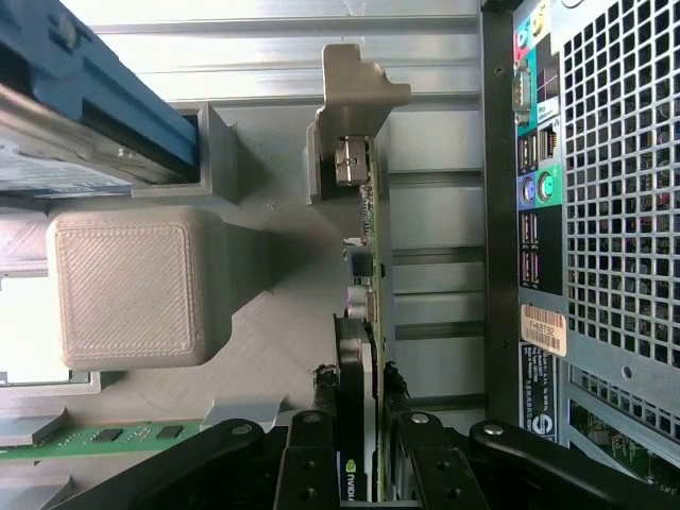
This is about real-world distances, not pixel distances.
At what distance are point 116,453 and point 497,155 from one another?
225mm

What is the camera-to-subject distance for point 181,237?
0.07 metres

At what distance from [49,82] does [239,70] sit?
14.5 centimetres

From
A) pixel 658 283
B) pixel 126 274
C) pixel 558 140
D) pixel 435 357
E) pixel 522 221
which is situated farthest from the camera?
pixel 435 357

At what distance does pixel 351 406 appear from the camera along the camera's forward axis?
134 mm

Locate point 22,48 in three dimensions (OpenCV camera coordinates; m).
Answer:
(-0.058, -0.039, 0.076)

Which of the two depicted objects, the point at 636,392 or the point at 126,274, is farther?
the point at 636,392

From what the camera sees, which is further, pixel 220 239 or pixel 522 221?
pixel 522 221

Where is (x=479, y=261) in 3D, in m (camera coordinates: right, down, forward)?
(0.074, 0.001, 0.221)

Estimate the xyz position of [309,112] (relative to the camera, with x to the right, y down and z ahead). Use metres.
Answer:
(-0.015, -0.076, 0.215)

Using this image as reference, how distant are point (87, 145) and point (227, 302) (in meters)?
0.07

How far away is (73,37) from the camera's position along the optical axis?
8.8 centimetres

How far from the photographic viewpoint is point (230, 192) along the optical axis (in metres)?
0.20

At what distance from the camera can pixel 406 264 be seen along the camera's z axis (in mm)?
221

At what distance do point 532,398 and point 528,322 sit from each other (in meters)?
0.04

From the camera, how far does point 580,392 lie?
18.9cm

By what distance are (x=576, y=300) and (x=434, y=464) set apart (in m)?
0.11

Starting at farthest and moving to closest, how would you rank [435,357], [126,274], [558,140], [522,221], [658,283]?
1. [435,357]
2. [522,221]
3. [558,140]
4. [658,283]
5. [126,274]

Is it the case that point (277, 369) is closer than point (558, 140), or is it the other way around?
point (558, 140)

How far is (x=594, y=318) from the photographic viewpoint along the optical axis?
0.15 m

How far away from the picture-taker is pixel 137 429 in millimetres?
205

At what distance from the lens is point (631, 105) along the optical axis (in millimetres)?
129
